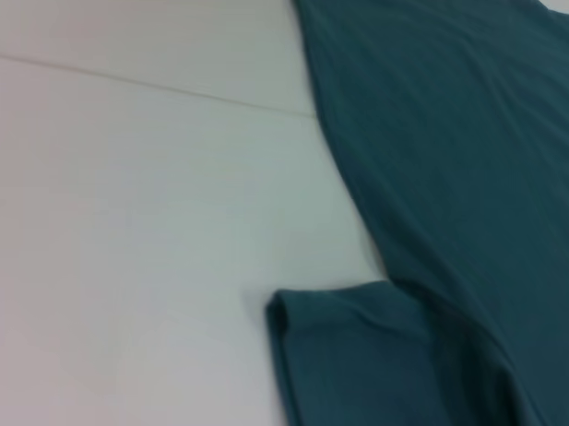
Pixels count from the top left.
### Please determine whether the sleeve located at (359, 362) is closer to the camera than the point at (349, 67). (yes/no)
yes

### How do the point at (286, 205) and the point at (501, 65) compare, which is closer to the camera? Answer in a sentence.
Checking the point at (286, 205) against the point at (501, 65), the one with less depth is the point at (286, 205).

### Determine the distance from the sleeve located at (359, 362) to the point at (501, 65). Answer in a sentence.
A straight line from the sleeve located at (359, 362) to the point at (501, 65) would be 36.3 centimetres long.

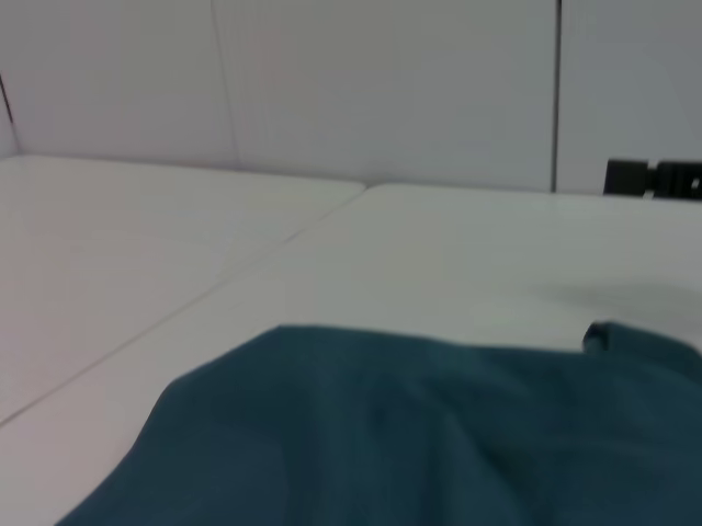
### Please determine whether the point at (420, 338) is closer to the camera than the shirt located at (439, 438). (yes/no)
no

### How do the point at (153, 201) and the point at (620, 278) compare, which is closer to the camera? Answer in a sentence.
Checking the point at (153, 201) against the point at (620, 278), the one with less depth is the point at (620, 278).

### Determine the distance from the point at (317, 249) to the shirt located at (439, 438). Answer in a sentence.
A straight line from the point at (317, 249) to the shirt located at (439, 438) would be 28.0 centimetres long.

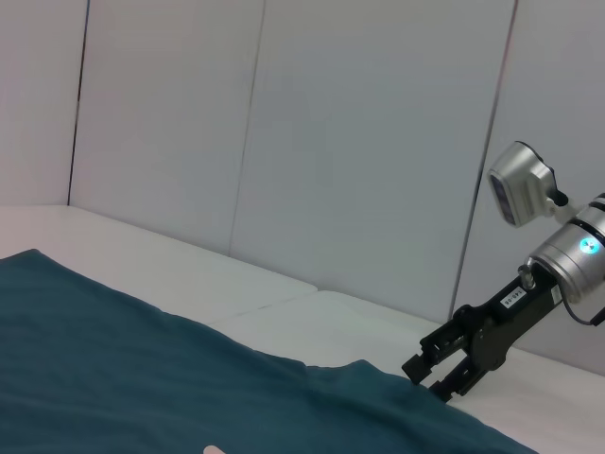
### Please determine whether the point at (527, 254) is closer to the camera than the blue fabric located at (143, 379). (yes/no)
no

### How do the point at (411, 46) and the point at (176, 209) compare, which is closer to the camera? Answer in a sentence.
Checking the point at (411, 46) against the point at (176, 209), the one with less depth is the point at (411, 46).

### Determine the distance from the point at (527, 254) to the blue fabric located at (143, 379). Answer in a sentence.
A straight line from the point at (527, 254) to the blue fabric located at (143, 379) would be 50.9 centimetres long.

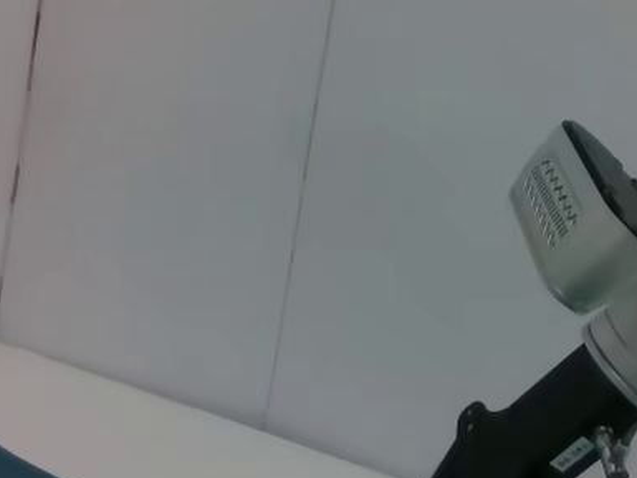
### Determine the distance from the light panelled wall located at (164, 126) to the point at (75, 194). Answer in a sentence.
A straight line from the light panelled wall located at (164, 126) to the point at (75, 194) would be 14.2 centimetres long.

